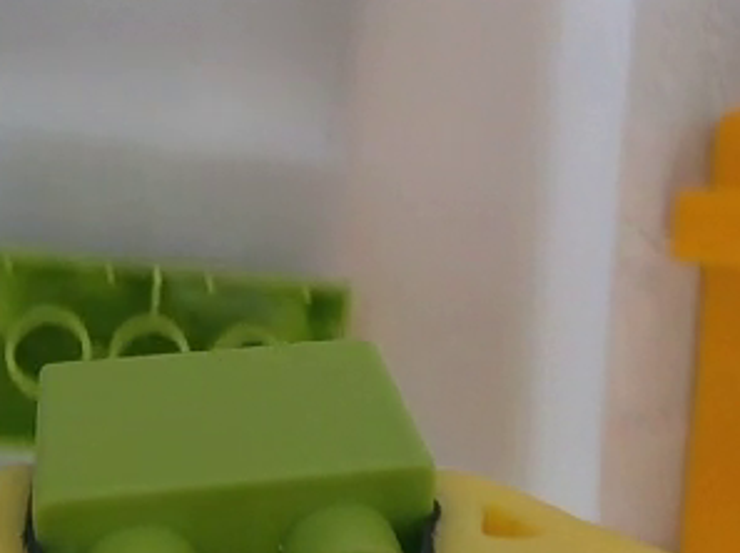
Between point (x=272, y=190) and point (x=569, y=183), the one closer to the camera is point (x=569, y=183).
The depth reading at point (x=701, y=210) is 7.9in.
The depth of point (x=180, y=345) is 6.1in.
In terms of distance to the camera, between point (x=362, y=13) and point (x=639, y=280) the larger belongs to point (x=639, y=280).
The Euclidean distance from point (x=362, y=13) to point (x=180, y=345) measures 2.8in.
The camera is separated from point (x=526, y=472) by 4.7in.
